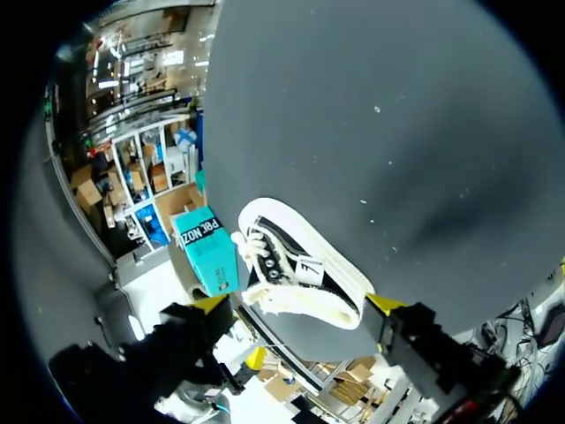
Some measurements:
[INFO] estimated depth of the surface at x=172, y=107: 173.2 centimeters
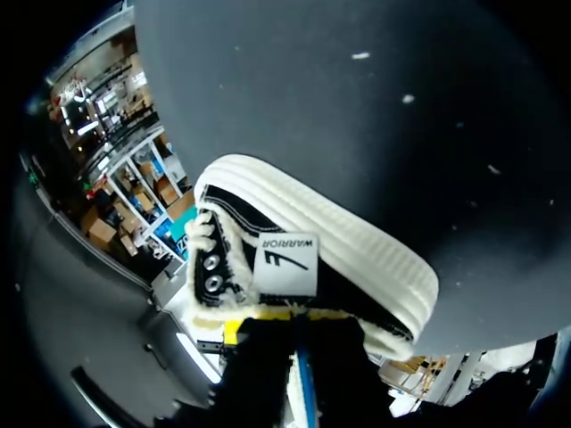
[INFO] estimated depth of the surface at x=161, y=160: 183.2 centimeters
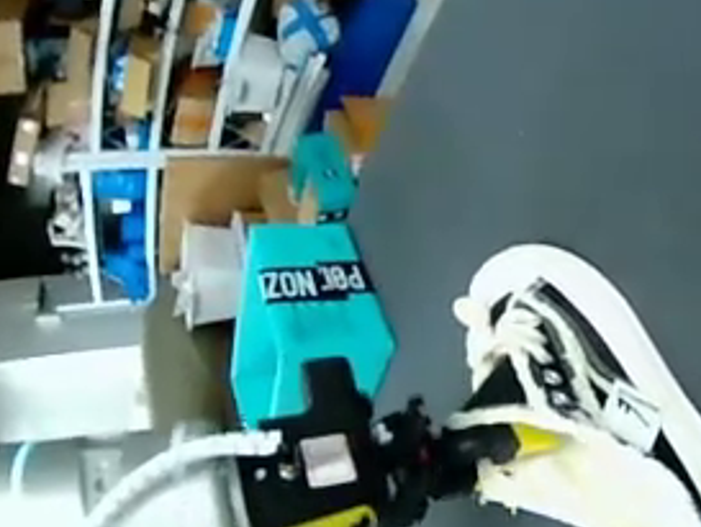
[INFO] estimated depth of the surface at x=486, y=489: 30.8 centimeters
